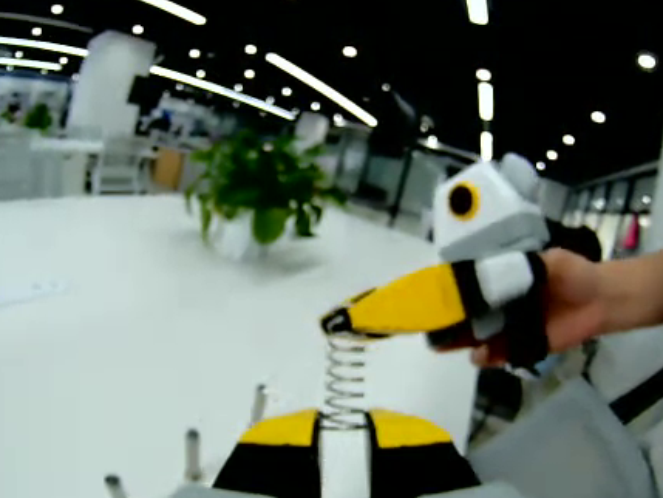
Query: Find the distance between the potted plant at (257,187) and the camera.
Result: Approx. 65.5 cm.
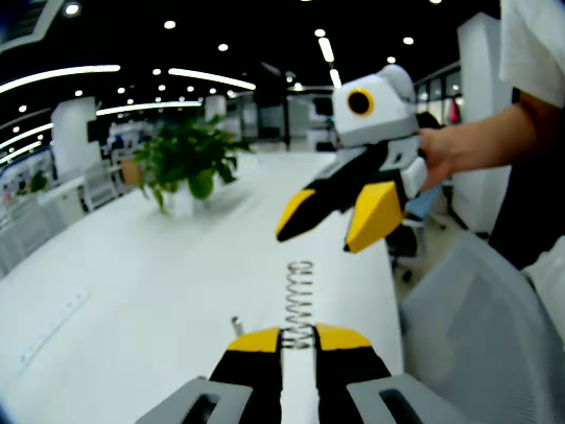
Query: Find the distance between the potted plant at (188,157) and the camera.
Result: Approx. 55.3 cm.
